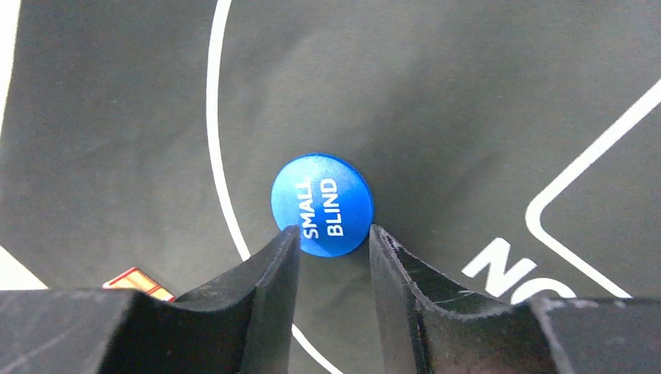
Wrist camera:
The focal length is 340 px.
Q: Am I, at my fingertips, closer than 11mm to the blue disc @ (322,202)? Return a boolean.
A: False
